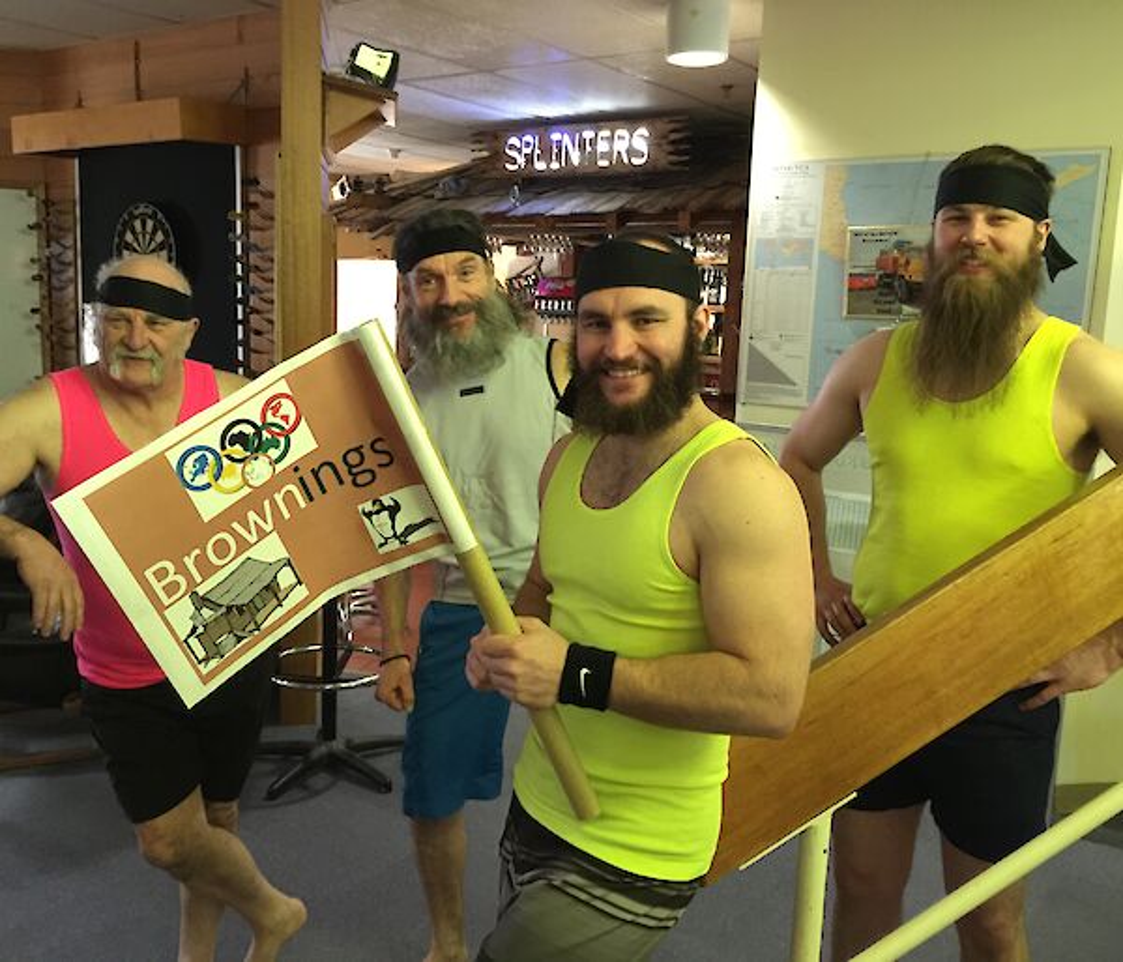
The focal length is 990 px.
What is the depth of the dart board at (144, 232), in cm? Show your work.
Edges: (113, 238), (175, 238)
Actual span ≈ 28.4 cm
Span in pixels = 175 - 113 = 62 px
Distance from the camera = focal length * actual span / span in pixels = 990 * 28.4 / 62 = 453.5 cm
